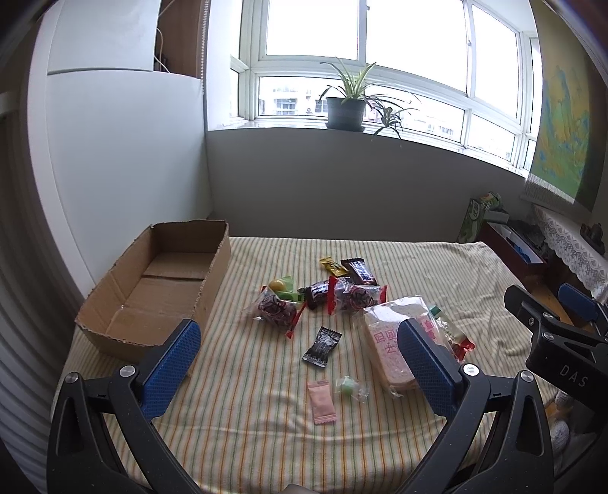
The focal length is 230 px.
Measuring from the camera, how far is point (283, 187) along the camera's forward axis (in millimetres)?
827

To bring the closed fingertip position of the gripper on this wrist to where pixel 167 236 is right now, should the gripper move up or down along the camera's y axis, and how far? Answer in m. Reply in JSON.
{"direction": "up", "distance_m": 0.064}

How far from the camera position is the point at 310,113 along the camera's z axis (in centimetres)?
134.4

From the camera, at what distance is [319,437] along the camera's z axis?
0.552ft

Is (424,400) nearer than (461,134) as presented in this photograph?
Yes

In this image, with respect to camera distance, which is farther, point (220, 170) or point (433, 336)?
point (220, 170)

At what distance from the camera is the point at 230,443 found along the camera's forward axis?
15.7cm

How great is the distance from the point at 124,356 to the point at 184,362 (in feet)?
0.677

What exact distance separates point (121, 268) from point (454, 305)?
0.536 meters

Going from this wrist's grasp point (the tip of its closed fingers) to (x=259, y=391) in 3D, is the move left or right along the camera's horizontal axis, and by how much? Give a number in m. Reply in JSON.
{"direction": "left", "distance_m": 0.041}

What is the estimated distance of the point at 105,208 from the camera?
0.305 meters

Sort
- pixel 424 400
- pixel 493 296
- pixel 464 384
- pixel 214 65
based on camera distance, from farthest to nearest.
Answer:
pixel 214 65, pixel 493 296, pixel 424 400, pixel 464 384

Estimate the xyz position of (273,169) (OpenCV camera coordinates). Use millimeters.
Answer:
(-94, -292, 791)

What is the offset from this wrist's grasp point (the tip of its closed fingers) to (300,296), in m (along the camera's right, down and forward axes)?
(0.001, 0.028, 0.191)

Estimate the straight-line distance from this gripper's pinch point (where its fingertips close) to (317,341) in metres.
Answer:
0.147

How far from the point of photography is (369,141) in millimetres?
728

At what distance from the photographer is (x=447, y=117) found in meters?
1.257

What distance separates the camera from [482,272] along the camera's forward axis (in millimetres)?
376

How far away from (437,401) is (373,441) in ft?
0.541

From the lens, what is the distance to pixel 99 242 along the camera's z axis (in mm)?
295

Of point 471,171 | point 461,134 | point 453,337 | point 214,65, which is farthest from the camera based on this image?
point 461,134

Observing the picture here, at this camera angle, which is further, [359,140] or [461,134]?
[461,134]

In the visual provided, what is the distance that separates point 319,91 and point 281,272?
139.4 centimetres

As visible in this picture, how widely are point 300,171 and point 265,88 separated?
36.12 inches

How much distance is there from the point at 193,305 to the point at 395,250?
37.7cm

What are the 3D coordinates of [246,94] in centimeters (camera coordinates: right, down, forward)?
(-33.5, -98.4, 119.6)

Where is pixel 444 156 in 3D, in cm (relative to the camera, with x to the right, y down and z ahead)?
(56.8, -37.5, 73.5)
